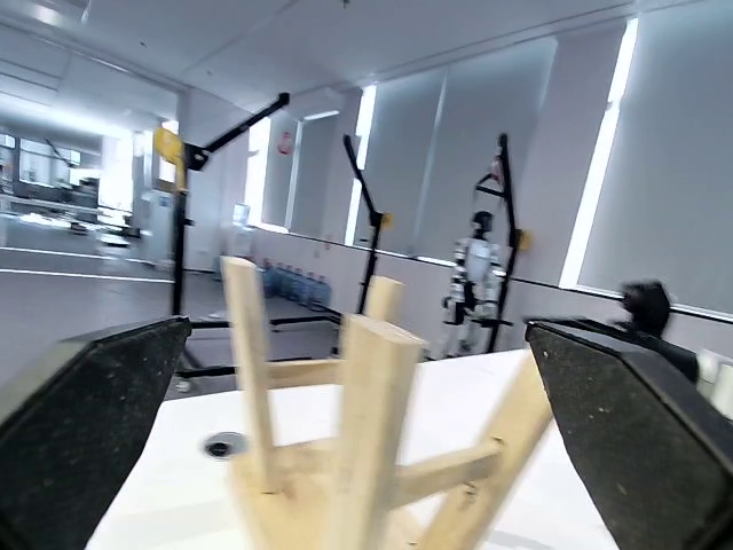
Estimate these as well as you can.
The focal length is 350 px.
Measured from the camera, the spot at pixel (318, 362) is 0.298 m away.
The nearer to the camera, of the spot at pixel (302, 493) and the spot at pixel (22, 512), is the spot at pixel (22, 512).
Seen from the camera, the spot at pixel (231, 499) lies at a depth of 0.337 m.
